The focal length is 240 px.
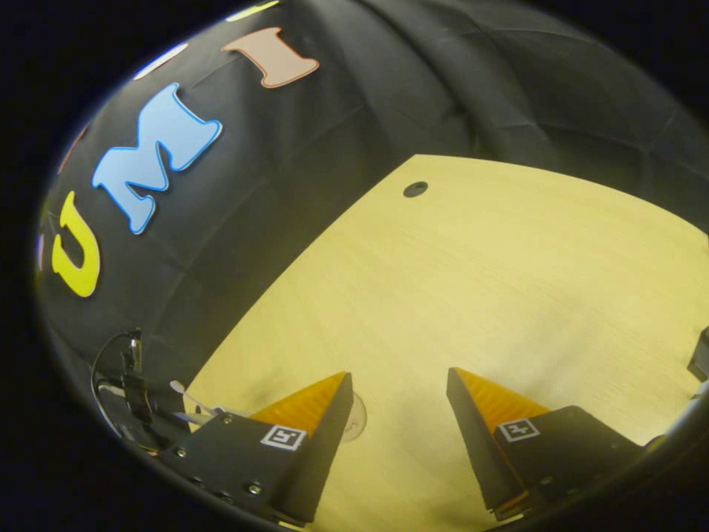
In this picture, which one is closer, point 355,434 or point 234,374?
point 355,434

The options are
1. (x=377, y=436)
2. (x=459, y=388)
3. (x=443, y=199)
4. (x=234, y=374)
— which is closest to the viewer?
(x=459, y=388)

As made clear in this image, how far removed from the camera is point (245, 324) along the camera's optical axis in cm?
58.9

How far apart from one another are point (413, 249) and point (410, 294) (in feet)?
0.317

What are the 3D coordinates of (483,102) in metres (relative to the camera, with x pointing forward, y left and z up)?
(0.498, -0.377, 0.607)

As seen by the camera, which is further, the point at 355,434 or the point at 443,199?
the point at 443,199

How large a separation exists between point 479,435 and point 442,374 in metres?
0.177

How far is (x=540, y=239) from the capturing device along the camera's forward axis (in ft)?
0.804

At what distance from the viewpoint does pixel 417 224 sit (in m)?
0.419

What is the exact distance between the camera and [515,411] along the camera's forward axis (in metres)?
0.069

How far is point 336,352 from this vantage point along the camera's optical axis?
13.53 inches

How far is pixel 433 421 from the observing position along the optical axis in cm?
19.4

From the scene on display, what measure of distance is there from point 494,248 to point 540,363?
0.616 feet

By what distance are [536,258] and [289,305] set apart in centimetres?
47.7

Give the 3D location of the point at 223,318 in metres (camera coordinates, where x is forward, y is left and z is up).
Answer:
(0.637, 0.411, -0.174)

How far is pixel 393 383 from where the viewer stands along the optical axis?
0.255 m

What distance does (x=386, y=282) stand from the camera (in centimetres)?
37.2

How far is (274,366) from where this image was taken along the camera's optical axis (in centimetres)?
42.2

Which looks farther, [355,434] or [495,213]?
[495,213]

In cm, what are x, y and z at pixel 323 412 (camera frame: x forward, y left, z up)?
(9.2, 1.8, -7.8)

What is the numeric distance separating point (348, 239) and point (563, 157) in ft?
2.494

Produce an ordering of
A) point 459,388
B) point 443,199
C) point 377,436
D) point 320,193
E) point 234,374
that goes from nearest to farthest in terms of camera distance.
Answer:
point 459,388 < point 377,436 < point 443,199 < point 234,374 < point 320,193

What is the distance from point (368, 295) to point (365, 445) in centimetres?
25.7
